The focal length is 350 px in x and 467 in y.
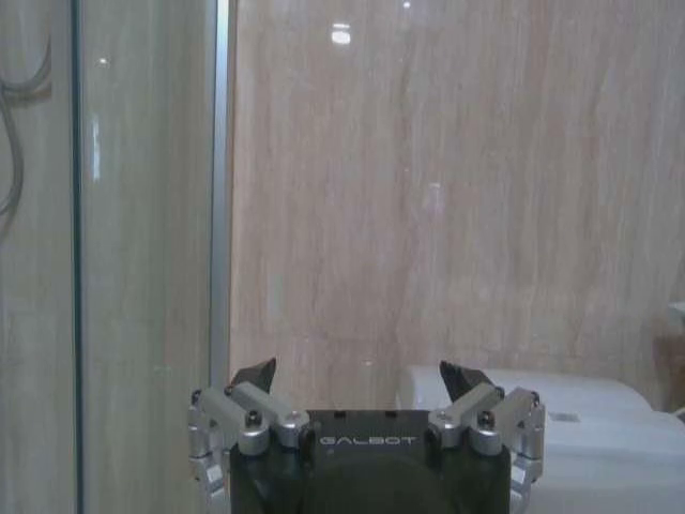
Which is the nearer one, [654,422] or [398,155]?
[654,422]

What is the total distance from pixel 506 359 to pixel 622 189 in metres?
0.369

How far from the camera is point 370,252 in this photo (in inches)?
29.12

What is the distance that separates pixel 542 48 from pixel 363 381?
2.152 feet

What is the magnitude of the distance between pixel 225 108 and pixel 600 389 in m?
0.810

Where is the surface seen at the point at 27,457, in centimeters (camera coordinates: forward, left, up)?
(74.1, 69.1, -31.3)

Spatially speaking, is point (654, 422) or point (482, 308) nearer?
point (654, 422)

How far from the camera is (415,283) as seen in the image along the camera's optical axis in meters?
0.743

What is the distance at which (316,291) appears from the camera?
2.443 ft

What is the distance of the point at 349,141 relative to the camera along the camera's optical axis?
2.402ft

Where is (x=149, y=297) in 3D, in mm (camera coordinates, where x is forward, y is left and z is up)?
(722, 417, -52)

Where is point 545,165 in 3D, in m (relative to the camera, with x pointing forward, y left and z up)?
(0.729, -0.423, 0.158)

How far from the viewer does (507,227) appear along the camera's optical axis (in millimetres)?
736

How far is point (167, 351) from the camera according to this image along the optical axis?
69.9cm

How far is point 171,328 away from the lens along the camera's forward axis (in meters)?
0.701

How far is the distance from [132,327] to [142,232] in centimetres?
15.2

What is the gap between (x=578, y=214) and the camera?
73.5 cm

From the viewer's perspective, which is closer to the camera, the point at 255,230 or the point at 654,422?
the point at 654,422

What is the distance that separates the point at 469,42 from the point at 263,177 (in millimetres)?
487

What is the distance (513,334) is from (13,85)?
113.6cm

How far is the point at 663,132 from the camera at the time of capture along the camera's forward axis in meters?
0.730
